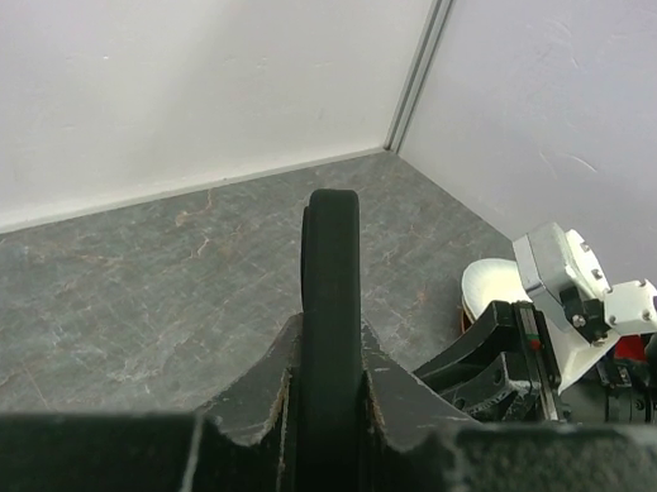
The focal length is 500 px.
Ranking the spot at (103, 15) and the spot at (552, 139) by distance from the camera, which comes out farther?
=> The spot at (552, 139) is farther.
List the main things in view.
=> Gripper, marbled surface, pale walls, white-topped object, mechanical parts
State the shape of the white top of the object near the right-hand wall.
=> Round
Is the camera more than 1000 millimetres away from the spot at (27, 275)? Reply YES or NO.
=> NO
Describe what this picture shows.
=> A dark gripper extends over a grey, marbled surface enclosed by pale walls, with a round white-topped object and some black and white mechanical parts on the right.
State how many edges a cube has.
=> A cube has twelve edges.
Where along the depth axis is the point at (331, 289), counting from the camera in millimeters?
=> The camera is 103 millimetres from the point at (331, 289).
